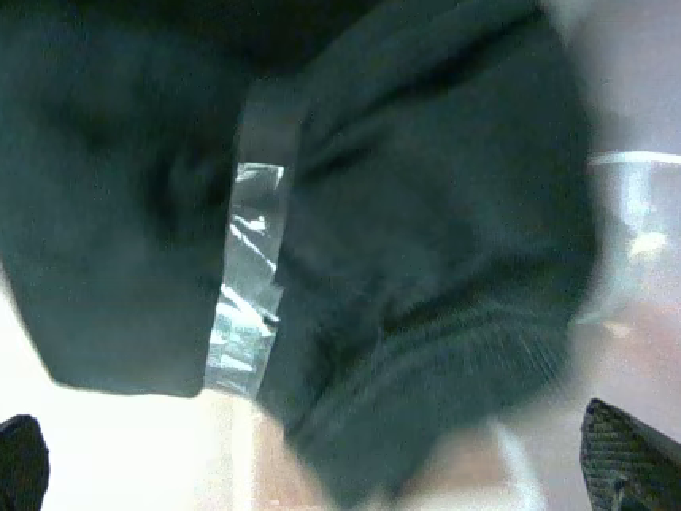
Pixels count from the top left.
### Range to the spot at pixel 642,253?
23.5 cm

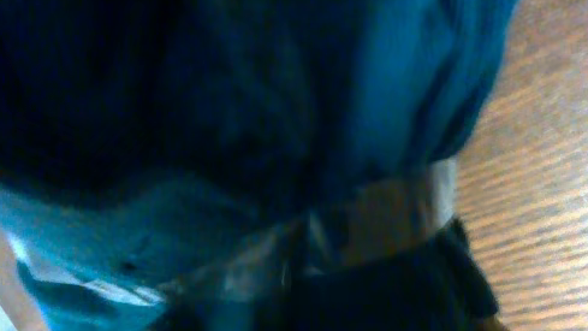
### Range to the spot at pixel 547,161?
8.8 cm

